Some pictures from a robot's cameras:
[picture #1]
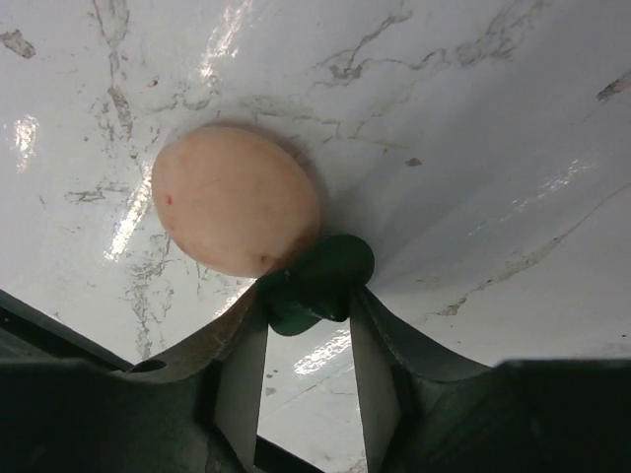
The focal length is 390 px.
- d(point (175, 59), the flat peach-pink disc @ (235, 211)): 0.05m
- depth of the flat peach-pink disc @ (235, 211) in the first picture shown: 0.12m
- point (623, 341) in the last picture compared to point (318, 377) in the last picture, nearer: point (623, 341) in the last picture
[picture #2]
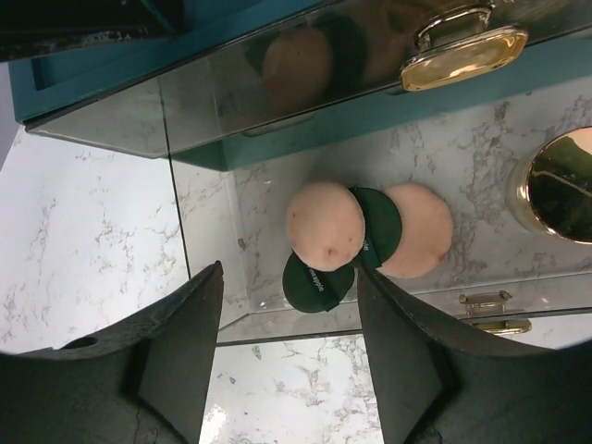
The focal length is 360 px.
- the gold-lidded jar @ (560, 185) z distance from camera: 0.17m
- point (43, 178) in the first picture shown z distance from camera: 0.15m
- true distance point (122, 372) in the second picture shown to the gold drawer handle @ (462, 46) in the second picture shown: 0.13m
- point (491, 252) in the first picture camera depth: 0.13m
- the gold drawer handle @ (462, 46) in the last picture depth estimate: 0.11m
